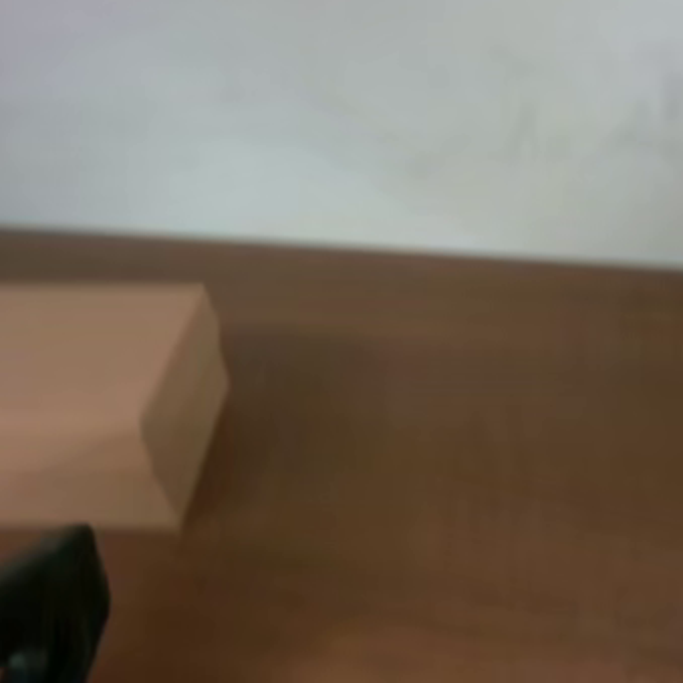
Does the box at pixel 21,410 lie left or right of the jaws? left
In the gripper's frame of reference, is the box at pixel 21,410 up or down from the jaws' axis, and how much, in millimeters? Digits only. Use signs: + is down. 129
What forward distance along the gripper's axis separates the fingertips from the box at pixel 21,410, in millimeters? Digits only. 239
